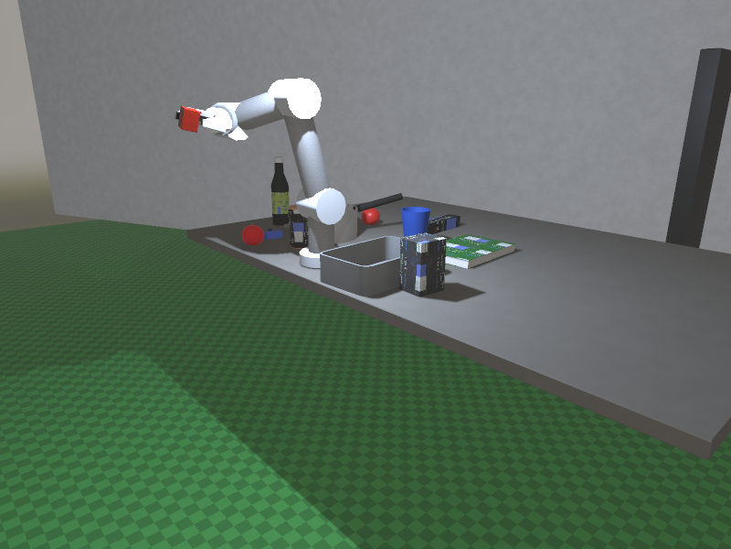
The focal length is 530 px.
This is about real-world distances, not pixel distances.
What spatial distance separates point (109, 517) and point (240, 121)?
116.0 centimetres

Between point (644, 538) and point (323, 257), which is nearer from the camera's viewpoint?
point (323, 257)

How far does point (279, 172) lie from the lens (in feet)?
5.96

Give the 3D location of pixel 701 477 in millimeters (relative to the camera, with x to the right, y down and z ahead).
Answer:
(1061, 640, 1681)

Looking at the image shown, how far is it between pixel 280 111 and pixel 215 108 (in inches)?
5.95

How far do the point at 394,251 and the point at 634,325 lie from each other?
61.7cm

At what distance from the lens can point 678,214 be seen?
2.46m

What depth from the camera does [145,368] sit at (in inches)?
92.64

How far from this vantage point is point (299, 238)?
1.54 meters

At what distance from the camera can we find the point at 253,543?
1421 millimetres

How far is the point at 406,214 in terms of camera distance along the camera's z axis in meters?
1.53

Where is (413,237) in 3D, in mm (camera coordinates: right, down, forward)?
(107, -83, 1190)

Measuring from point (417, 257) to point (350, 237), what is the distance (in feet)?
1.71

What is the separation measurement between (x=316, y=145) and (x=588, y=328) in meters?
0.74

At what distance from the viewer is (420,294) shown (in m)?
1.18

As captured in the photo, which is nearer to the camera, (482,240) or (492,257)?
(492,257)

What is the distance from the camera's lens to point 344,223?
1.62 m

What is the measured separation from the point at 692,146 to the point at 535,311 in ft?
5.89

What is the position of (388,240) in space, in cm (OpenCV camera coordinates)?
(6.2, -9.2, 142.6)

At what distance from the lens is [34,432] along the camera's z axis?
189.3cm

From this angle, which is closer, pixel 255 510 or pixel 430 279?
pixel 430 279
